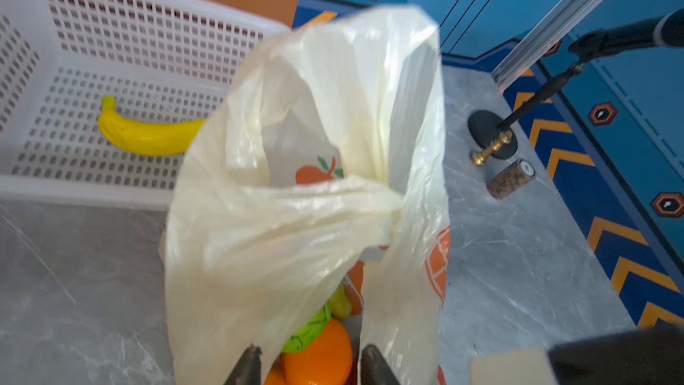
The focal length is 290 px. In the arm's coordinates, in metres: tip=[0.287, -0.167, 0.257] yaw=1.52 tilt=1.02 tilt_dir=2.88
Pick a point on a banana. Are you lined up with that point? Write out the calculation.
Banana: at (156, 140)
Spot straight below the gripper: (235, 370)
Offset right in the picture ≈ -0.124 m
Offset up in the picture ≈ 0.222 m
Picture right, in the arm's axes = (cos(yaw), sin(yaw)) = (cos(1.52), sin(1.52)) = (0.051, 0.999)
Picture up, in the arm's axes = (-sin(yaw), cos(yaw)) = (-0.999, 0.051)
Move = offset right * picture right + offset up * picture up = -0.124 * (0.051, 0.999) + 0.222 * (-0.999, 0.051) = (-0.228, -0.113) m
Goal = tip + move = (0.287, -0.167) + (-0.228, -0.113) = (0.059, -0.280) m
Length of the move = sqrt((-0.228)^2 + (-0.113)^2) = 0.254 m
Lined up (within 0.02 m)? 0.254 >= 0.02, so no
